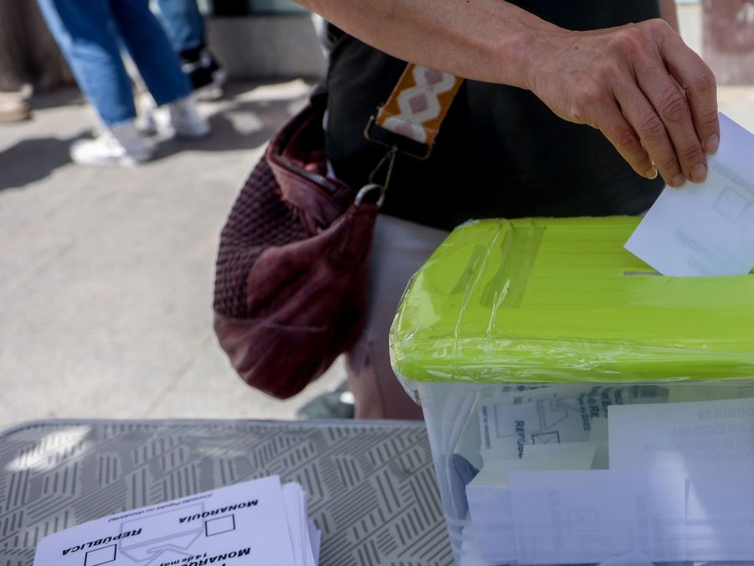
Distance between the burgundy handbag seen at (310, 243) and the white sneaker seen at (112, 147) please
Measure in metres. 2.49 m
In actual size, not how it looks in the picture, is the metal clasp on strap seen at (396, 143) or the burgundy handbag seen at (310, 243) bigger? The burgundy handbag
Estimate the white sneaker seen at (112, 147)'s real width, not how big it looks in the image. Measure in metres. 0.10 m
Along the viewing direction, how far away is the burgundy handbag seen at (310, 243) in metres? 1.43 m
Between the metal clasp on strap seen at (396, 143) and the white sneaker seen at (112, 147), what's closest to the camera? The metal clasp on strap
